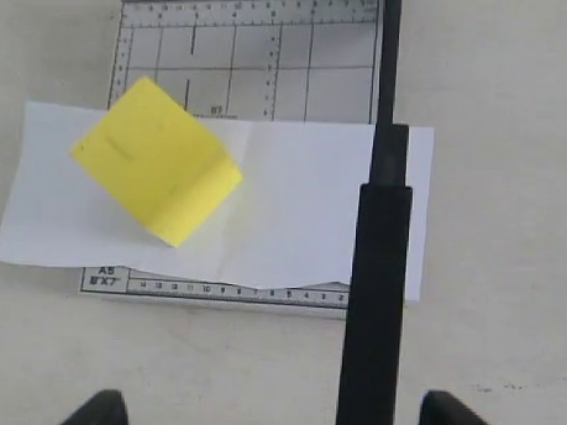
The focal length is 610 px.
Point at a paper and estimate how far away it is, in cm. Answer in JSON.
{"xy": [168, 169], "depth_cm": 32.5}
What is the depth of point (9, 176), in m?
0.46
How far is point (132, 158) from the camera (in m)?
0.33
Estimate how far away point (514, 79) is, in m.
0.40
